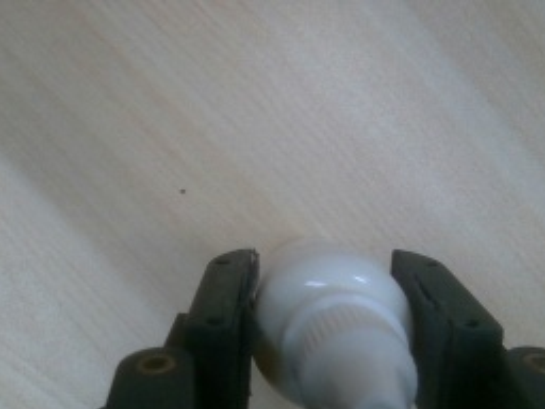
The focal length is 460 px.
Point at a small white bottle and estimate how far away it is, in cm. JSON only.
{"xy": [328, 320], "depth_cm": 7.7}
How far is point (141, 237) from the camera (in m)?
0.14
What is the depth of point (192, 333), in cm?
7.4
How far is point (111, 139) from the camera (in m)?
0.13
